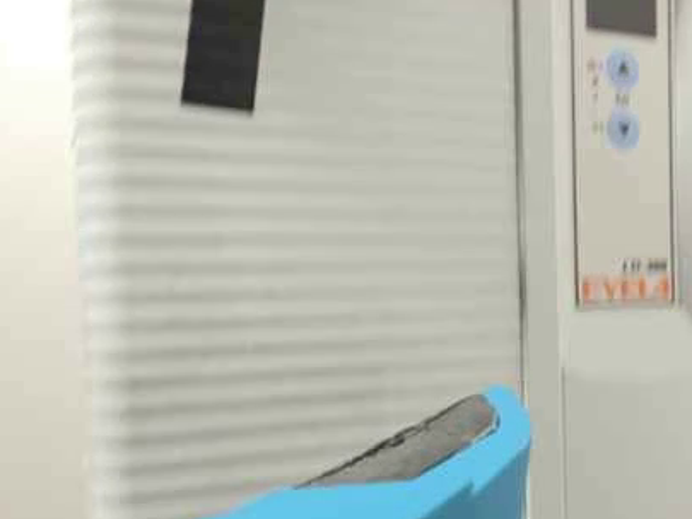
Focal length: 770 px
The depth of the control panel located at (624, 209) is 23.7 cm.
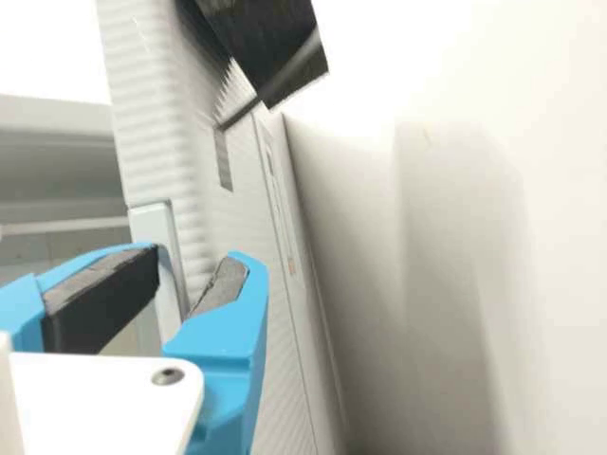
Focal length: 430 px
The depth of pixel (605, 246) is 28.3 cm.
